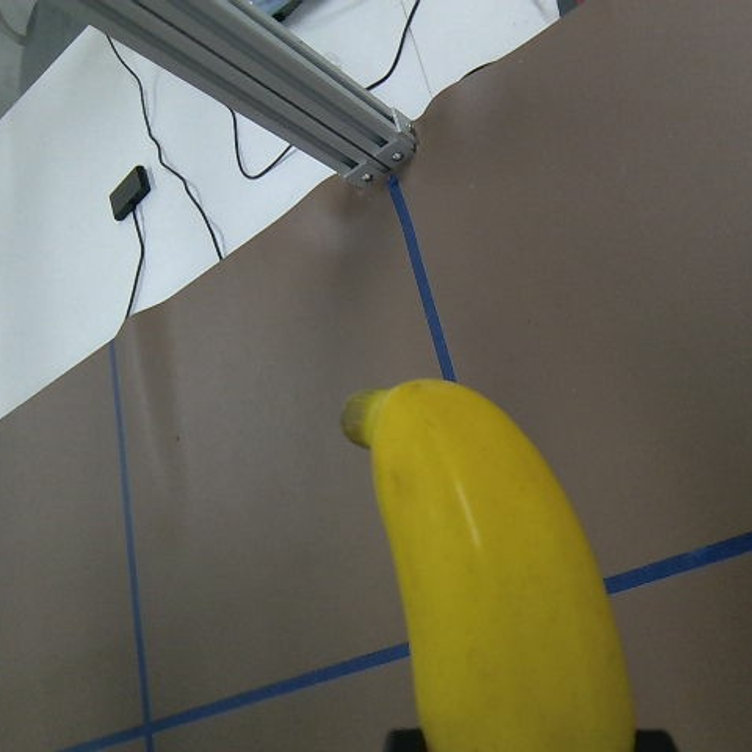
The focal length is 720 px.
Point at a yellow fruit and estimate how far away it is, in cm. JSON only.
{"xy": [519, 665], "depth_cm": 13.0}
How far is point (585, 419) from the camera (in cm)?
47.6
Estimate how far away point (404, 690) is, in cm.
51.3
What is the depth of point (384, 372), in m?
0.576
